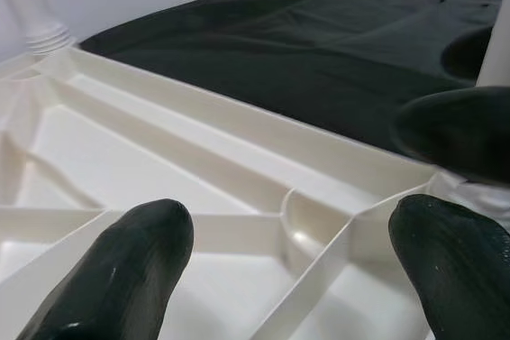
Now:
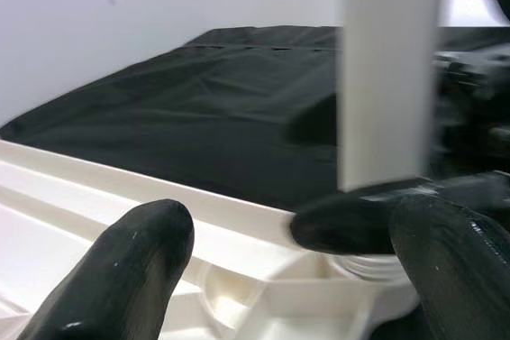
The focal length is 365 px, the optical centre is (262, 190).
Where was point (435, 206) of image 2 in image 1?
on the gripper
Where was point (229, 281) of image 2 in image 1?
[312, 209]
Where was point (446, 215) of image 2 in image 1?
on the gripper
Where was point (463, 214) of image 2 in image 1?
on the gripper
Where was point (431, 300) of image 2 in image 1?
on the gripper
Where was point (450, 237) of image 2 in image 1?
on the gripper
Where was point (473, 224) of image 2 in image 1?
on the gripper
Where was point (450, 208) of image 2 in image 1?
on the gripper
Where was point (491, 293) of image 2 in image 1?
on the gripper
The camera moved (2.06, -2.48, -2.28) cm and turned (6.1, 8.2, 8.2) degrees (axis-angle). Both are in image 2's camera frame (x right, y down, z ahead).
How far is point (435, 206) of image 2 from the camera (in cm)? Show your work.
Match in image 1: it moves with the camera, so can't triangulate
Estimated depth ≈ 8.1 cm
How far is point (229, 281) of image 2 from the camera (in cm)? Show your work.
Match in image 1: (312, 209)
Lens distortion: small
Without the rotation = (312, 209) rotated by (-6.1, -8.2, -8.2) degrees = (265, 244)
Shift in y = 244 − 281 = -37 px
Pixels from centre = 244 − 190 = 54 px
Depth = (focal length × move down − pixels from centre × move ahead) ÷ shift = (365 × (-2.48) − 54 × (-2.28)) ÷ (-37) = (-905.2 − (-123.12)) ÷ (-37) = -782.08 ÷ (-37) = 21.1 cm
